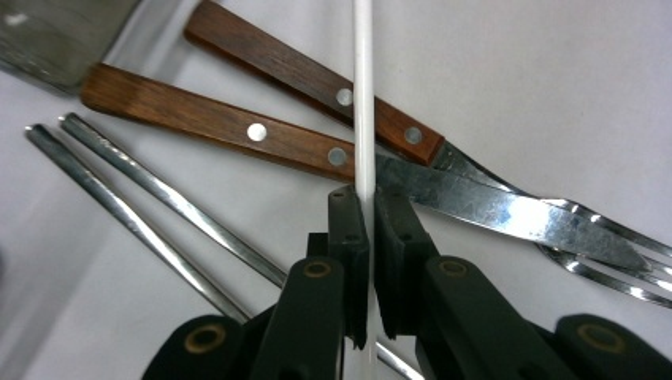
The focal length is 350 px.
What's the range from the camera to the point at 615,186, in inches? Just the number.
5
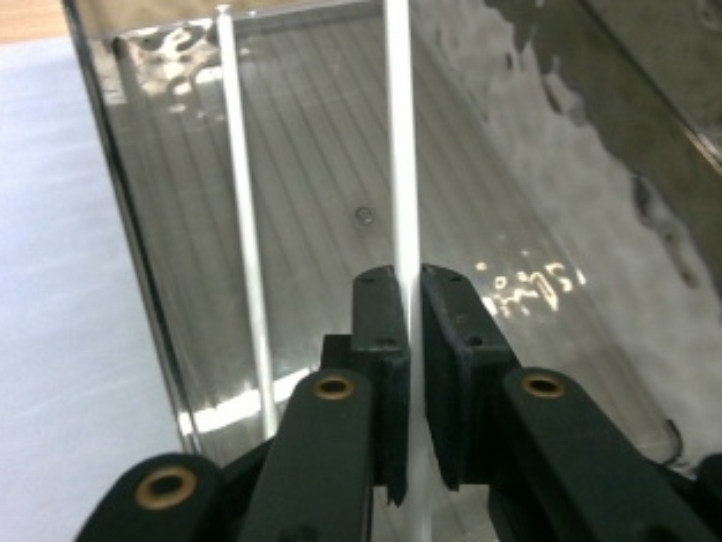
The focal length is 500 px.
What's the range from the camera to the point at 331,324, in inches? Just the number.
7
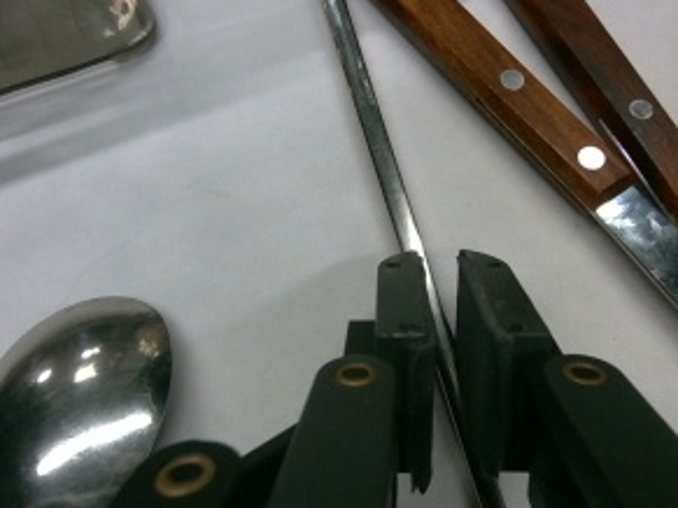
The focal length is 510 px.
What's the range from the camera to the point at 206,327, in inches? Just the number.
5
